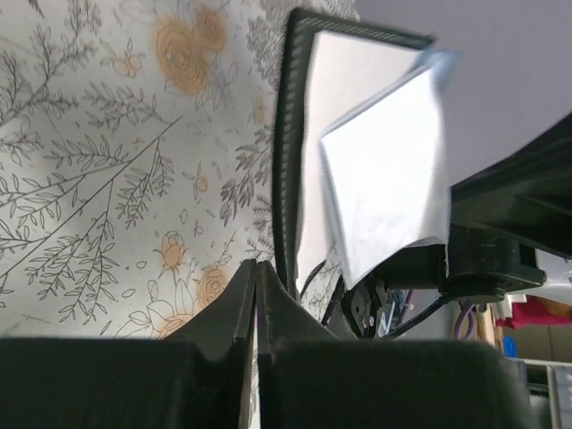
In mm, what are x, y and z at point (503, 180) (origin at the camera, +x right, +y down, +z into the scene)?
(103, -16, 189)

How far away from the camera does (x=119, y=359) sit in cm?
3.1

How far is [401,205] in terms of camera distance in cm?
18.0

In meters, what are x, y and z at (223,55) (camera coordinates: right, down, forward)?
(-0.044, -0.111, 0.267)

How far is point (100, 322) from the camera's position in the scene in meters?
0.17

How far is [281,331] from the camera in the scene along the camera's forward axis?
8.1 centimetres

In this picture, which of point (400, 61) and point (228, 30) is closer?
point (400, 61)

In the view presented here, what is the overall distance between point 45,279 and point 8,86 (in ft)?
0.26

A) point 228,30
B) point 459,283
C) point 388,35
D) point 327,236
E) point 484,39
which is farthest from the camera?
point 484,39

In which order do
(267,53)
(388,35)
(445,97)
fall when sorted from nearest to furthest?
(388,35) → (267,53) → (445,97)

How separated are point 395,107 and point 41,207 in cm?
14.7

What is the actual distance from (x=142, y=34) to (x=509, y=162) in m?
0.20

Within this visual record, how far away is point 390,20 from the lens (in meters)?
0.56

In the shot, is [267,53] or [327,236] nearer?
[327,236]

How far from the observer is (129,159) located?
19.1cm

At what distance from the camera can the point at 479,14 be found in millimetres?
526

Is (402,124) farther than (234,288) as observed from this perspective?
Yes

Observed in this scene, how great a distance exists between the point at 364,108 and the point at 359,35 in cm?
2.5

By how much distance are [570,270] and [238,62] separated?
35.7cm

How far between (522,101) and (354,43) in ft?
1.81

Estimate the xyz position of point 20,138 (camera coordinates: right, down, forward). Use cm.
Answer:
(-10.7, -3.1, 14.8)

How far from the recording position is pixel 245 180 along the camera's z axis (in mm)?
270

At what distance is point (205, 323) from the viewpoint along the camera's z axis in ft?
0.28
